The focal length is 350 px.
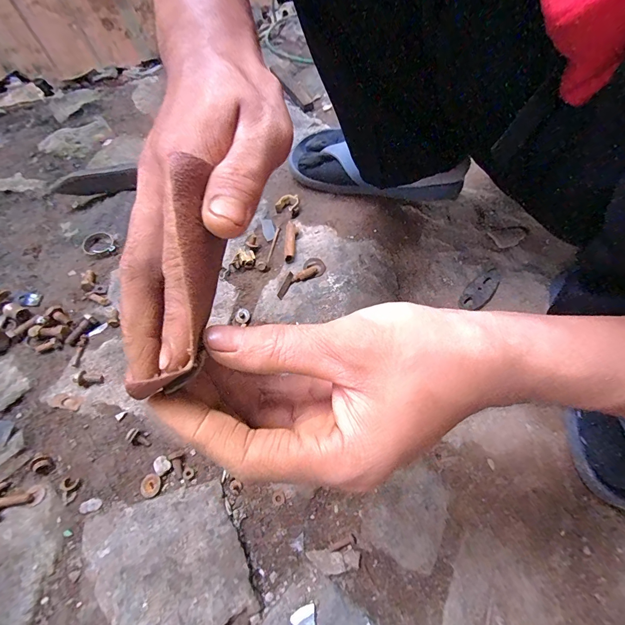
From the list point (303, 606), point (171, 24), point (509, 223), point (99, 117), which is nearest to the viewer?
point (171, 24)

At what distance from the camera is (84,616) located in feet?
0.881

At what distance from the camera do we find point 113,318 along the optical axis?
40.3 centimetres

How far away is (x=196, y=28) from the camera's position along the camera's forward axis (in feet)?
0.524

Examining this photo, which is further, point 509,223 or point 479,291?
point 509,223

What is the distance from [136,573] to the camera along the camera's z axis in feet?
0.906

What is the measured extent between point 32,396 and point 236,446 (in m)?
0.353

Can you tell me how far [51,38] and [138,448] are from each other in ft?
2.778

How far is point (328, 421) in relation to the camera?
0.436ft

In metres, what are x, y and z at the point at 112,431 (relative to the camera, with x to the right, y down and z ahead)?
(-0.199, 0.118, 0.345)

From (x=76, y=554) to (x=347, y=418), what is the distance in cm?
31.2

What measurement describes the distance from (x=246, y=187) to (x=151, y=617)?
0.325 m

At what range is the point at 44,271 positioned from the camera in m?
0.443

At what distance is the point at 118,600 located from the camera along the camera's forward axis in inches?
10.57

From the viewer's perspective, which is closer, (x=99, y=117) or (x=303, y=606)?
(x=303, y=606)

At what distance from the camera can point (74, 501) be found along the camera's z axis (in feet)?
1.019

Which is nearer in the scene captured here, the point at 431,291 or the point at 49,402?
the point at 49,402

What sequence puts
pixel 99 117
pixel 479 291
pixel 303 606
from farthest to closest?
pixel 99 117 → pixel 479 291 → pixel 303 606

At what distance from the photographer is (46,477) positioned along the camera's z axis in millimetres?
321

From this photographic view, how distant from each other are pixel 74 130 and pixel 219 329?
670mm

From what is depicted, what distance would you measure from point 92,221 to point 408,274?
0.436 metres

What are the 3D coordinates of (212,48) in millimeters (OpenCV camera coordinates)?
(-45, -120, 157)

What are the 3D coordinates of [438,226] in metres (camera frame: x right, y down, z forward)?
(0.177, -0.121, 0.488)
